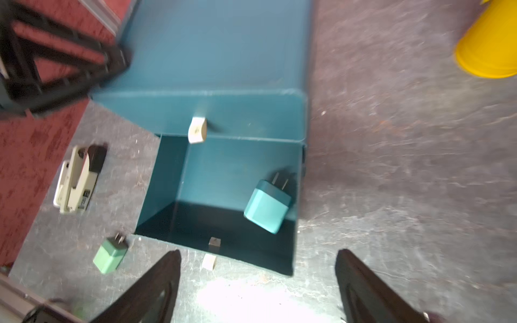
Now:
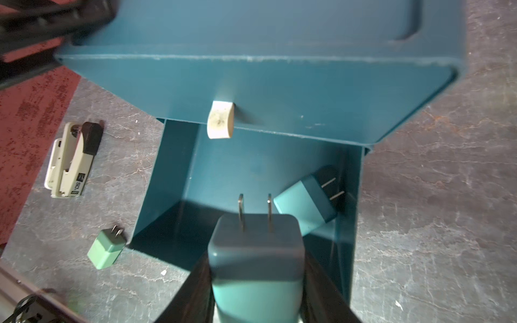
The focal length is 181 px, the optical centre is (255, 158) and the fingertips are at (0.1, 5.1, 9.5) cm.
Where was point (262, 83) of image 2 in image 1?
[219, 104]
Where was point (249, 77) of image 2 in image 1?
[210, 103]
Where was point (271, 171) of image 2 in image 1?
[247, 171]
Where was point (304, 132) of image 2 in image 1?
[257, 135]
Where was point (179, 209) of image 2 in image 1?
[173, 208]
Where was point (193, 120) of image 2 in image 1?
[181, 133]
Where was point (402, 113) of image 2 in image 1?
[300, 119]
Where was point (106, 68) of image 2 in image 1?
[122, 100]
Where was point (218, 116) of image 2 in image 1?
[195, 126]
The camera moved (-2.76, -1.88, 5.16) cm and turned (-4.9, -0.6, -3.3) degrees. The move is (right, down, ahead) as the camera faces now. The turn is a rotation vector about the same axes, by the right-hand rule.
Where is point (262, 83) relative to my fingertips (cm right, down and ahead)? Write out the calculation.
Same point in image 1: (219, 104)
Lens distortion: small
Corrected for the turn = (219, 104) rotated by (4.9, 0.6, 3.3) degrees = (224, 85)
Disparity in x = 224 − 262 = -38 px
Pixels from centre = 224 − 255 = -31 px
Depth = (focal length × move right − pixels from centre × move ahead) ÷ disparity = (181 × (-2.76) − (-31) × 5.16) ÷ (-38) = (-499.56 − (-159.96)) ÷ (-38) = -339.6 ÷ (-38) = 8.9 cm
Right of the camera ≈ 0.4 cm
Down from the camera ≈ -3.5 cm
From the fingertips = (right, down, depth) − fingertips = (0.4, -3.5, 8.9) − (0.1, 5.1, 9.5) = (0.3, -8.6, -0.6) cm
Between the fingers? no
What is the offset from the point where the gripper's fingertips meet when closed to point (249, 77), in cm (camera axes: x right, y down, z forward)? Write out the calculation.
Same point in image 1: (210, 103)
Lens distortion: small
Corrected for the turn = (210, 103) rotated by (4.9, 0.6, 3.3) degrees = (214, 83)
Disparity in x = 214 − 249 = -35 px
Pixels from centre = 214 − 255 = -41 px
Depth = (focal length × move right − pixels from centre × move ahead) ÷ disparity = (181 × (-2.76) − (-41) × 5.16) ÷ (-35) = (-499.56 − (-211.56)) ÷ (-35) = -288 ÷ (-35) = 8.2 cm
Right of the camera ≈ -0.3 cm
Down from the camera ≈ -3.4 cm
From the fingertips = (right, down, depth) − fingertips = (-0.3, -3.4, 8.2) − (0.1, 5.1, 9.5) = (-0.4, -8.5, -1.3) cm
Between the fingers? no
